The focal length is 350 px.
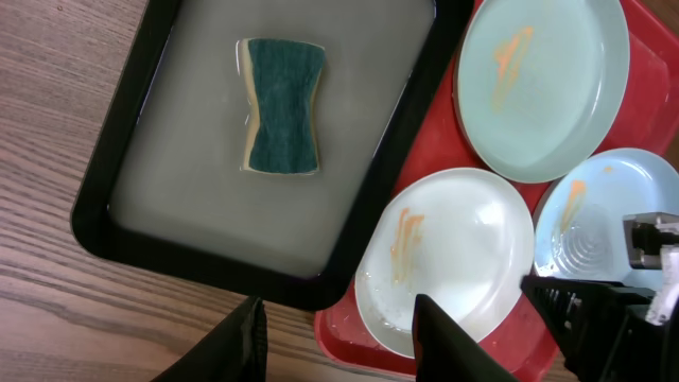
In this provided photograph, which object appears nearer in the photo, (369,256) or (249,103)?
(249,103)

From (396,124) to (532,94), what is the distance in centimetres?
14.3

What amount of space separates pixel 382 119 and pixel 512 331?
0.283 meters

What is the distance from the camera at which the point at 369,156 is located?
0.285 meters

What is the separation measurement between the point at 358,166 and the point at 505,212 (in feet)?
0.521

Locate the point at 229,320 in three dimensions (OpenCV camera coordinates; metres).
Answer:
(-0.025, 0.029, 0.077)

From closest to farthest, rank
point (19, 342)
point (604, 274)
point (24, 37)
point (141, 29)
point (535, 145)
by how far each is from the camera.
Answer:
point (141, 29), point (24, 37), point (19, 342), point (535, 145), point (604, 274)

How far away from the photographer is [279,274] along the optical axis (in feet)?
0.930

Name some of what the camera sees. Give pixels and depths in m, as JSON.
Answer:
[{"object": "black tray", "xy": [96, 229], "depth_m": 0.222}]

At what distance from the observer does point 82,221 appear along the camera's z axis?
20.9cm

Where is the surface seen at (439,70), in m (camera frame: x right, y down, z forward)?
(0.074, -0.090, 0.253)

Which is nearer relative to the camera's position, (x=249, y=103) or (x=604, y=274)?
(x=249, y=103)

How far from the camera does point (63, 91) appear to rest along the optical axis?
0.219m

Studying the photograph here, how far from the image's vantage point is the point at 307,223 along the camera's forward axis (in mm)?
282

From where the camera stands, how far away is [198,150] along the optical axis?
9.72 inches

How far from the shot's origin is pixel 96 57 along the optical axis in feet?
0.722

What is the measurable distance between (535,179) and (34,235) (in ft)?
1.324

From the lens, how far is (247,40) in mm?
239
